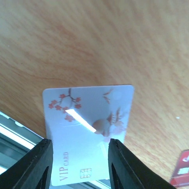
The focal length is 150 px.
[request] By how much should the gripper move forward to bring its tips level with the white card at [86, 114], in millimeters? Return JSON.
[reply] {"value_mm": 8}
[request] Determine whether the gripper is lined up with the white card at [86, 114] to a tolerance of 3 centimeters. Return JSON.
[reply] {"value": true}
